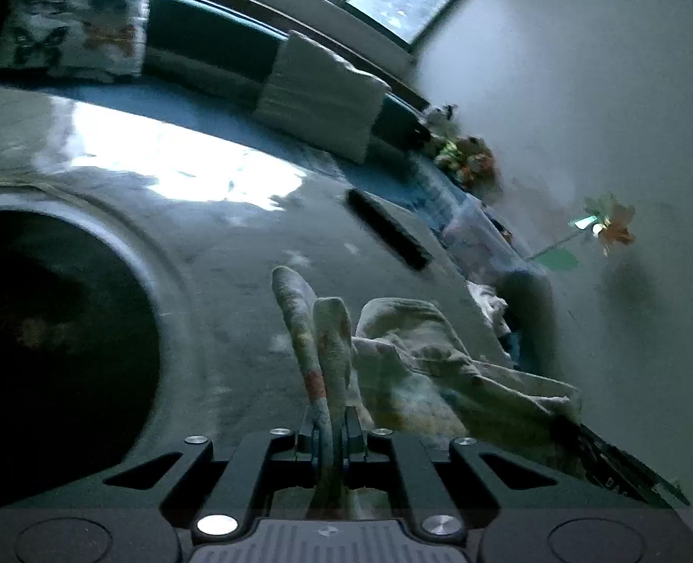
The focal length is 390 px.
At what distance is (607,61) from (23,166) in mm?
2195

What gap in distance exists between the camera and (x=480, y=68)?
2.003m

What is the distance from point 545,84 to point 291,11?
1.537 meters

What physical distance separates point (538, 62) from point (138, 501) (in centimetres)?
234.6

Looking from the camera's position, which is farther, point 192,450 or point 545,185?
point 545,185

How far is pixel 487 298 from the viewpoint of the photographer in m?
1.412

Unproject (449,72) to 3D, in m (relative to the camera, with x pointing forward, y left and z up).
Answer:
(2.198, -0.681, 1.389)

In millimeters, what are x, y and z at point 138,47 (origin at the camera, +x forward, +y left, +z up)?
(1103, 770, 923)

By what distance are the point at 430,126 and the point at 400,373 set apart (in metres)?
2.156

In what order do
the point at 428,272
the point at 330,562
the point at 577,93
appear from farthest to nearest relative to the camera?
1. the point at 577,93
2. the point at 428,272
3. the point at 330,562

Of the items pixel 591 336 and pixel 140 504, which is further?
pixel 591 336

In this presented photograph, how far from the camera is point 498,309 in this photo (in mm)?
1302

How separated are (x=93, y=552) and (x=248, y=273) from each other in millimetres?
296

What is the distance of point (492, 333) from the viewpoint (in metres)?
0.570

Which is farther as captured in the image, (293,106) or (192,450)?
(293,106)

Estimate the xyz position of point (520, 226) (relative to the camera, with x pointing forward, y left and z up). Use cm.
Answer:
(168.5, -82.7, 27.5)

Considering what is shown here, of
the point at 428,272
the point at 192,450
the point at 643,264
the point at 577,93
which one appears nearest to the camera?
the point at 192,450

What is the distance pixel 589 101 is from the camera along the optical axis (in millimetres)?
1439

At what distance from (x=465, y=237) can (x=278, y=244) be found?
1.355 meters

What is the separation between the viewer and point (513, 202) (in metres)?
1.740

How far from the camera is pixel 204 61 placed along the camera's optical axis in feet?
4.603

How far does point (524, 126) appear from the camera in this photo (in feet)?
5.694

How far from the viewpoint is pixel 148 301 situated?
0.807 ft
